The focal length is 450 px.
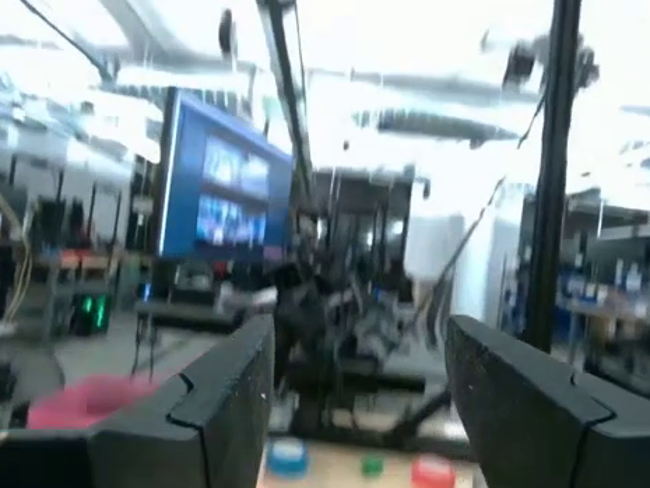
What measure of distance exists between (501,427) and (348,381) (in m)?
1.014

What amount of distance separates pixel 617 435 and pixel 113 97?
5.118m

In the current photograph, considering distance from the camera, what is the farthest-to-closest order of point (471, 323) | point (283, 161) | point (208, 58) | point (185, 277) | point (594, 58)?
1. point (208, 58)
2. point (594, 58)
3. point (283, 161)
4. point (185, 277)
5. point (471, 323)

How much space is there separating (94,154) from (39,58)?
1007 millimetres

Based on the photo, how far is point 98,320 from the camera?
15.312ft

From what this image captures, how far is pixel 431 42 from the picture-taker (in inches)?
144.80

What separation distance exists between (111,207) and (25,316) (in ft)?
4.423

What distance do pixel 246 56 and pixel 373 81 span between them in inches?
46.29

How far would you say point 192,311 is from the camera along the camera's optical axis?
1115mm

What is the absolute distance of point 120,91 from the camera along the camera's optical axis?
14.553ft

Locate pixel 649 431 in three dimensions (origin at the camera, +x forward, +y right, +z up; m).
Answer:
(0.053, 0.038, -0.022)

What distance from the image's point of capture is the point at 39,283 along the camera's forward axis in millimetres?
4332

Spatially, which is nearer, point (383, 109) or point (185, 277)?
point (185, 277)

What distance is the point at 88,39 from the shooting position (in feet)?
13.118

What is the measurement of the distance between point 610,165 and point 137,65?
4.642 meters

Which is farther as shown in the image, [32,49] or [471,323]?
[32,49]

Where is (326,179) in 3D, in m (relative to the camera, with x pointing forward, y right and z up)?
(4.201, 0.009, 0.593)

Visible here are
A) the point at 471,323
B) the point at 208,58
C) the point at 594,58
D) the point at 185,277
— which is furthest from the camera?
the point at 208,58

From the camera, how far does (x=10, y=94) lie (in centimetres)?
433.0

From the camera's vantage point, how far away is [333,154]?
14.101ft

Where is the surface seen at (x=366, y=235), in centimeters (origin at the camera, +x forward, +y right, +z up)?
(415.7, 37.9, 7.6)

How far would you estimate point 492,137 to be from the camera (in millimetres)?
4288

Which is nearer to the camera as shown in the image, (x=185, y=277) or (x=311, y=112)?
(x=185, y=277)
